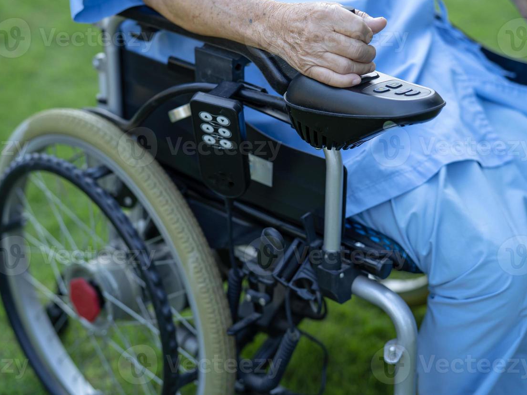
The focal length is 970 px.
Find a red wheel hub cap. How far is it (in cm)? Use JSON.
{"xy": [84, 298], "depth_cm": 149.1}
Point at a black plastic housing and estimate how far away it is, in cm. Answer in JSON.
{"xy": [356, 109], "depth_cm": 111.2}
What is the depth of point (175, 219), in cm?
132.2
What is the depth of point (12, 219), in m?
1.600
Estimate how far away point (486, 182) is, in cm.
129.6
